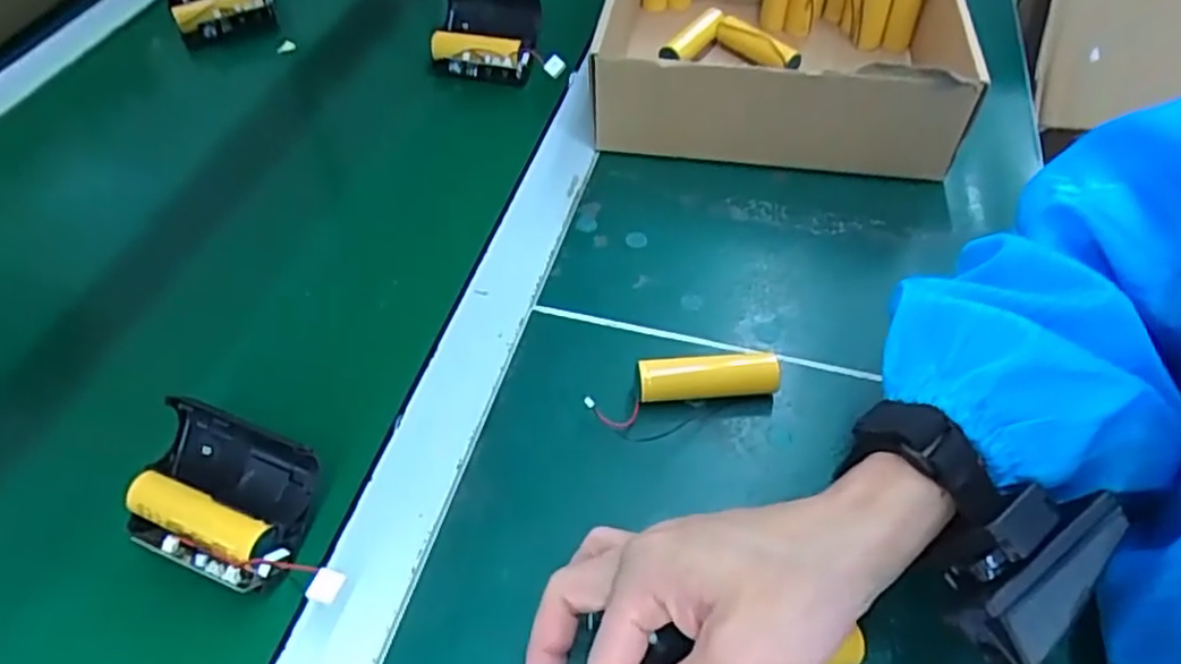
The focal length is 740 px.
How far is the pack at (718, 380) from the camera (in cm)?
38.6
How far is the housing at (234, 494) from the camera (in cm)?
33.4
